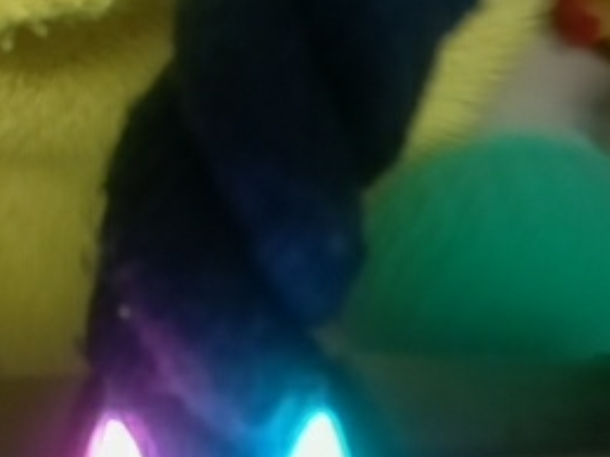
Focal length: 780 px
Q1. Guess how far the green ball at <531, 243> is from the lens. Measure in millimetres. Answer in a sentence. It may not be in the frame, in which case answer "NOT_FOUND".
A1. It's about 104 millimetres away.

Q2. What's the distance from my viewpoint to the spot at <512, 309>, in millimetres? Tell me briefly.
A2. Looks like 105 millimetres.

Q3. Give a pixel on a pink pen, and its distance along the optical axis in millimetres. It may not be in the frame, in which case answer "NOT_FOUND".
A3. NOT_FOUND

